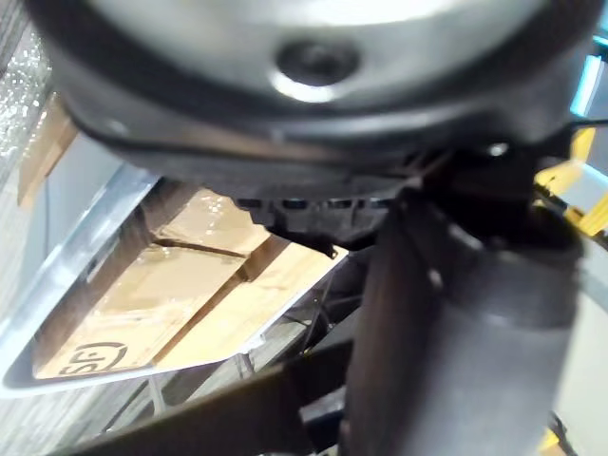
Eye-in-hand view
How far apart, point to point, are the surface at (55, 47) and the surface at (24, 128) (cm)? No need to be exact. Answer: Straight line: 87 cm.
Please compare the surface at (317, 384) and the surface at (290, 187) and say which is nearer to the camera. Answer: Pretty sure it's the surface at (290, 187).
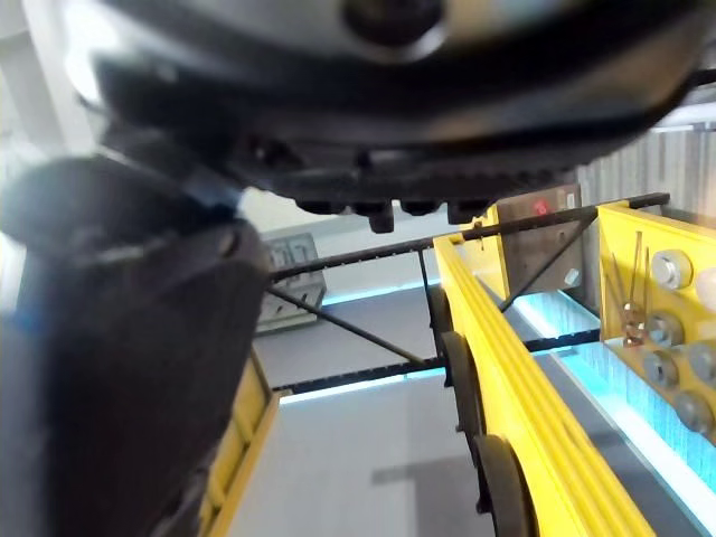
How far apart, point to point, are the surface at (493, 495) and the surface at (487, 186) (cm)? No need to be exact. Answer: Straight line: 43 cm.
Please compare the surface at (660, 138) and the surface at (487, 186) and say which is nearer to the camera. Answer: Pretty sure it's the surface at (487, 186).
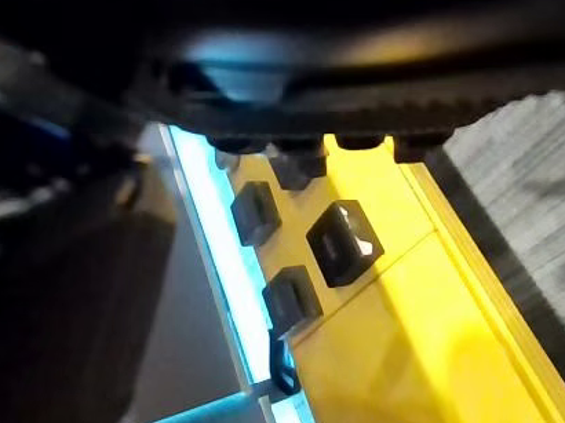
How far apart, point to point, are the surface at (477, 306) and the surface at (411, 172) (cm)? No need to be exact. Answer: Straight line: 20 cm.
Please compare the surface at (513, 403) and the surface at (301, 262) and say which is nearer to the camera. Answer: Pretty sure it's the surface at (513, 403).
